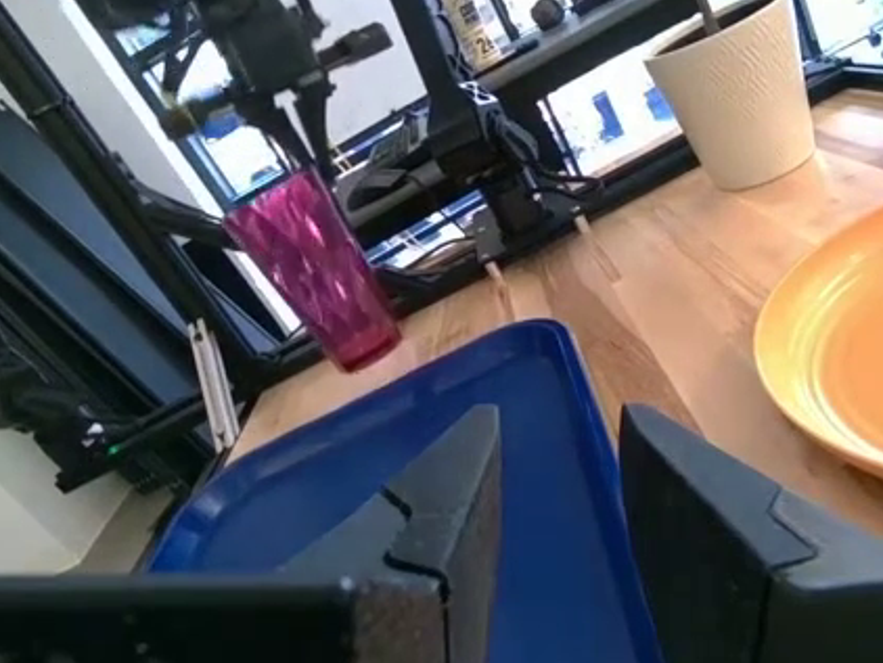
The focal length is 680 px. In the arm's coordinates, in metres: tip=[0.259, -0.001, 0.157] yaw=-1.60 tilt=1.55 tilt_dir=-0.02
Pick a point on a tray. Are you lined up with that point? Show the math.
Tray: pixel (570, 630)
Spot straight below the gripper: below the image
Offset right in the image ≈ -0.063 m
Offset up in the image ≈ 0.132 m
Image right, in the arm's axes = (cos(yaw), sin(yaw)) = (cos(-1.60), sin(-1.60)) = (-0.029, -1.000)
Image up, in the arm's axes = (-sin(yaw), cos(yaw)) = (1.000, -0.029)
Move = offset right * image right + offset up * image up = -0.063 * (-0.029, -1.000) + 0.132 * (1.000, -0.029) = (0.134, 0.059) m
Goal = tip + move = (0.259, -0.001) + (0.134, 0.059) = (0.393, 0.058) m
Distance to move = sqrt(0.134^2 + 0.059^2) = 0.146 m
Lined up (within 0.02 m)? 0.146 >= 0.02, so no
